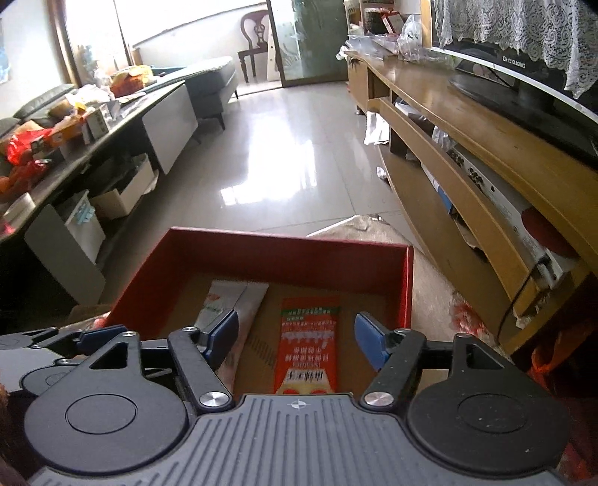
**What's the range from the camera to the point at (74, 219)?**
54 cm

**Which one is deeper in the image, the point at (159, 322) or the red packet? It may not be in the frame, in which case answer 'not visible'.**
the point at (159, 322)

